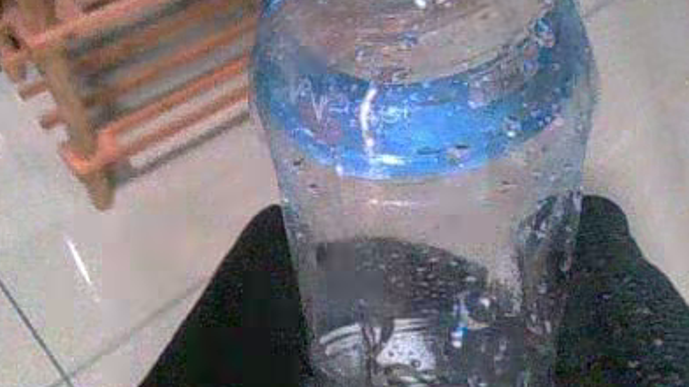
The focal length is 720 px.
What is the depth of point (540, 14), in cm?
7.5
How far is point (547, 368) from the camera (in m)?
0.071
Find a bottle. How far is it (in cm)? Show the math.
Position in the image: (424, 97)
Edges: (278, 186), (581, 184)
Apparent size = √((581 − 278)² + (186 − 184)²) = 303 px
Physical size ≈ 3.3 cm
Distance from the camera = focal length × physical size ÷ apparent size = 720 × 3.3 ÷ 303 = 7.8 cm
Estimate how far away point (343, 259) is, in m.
0.074
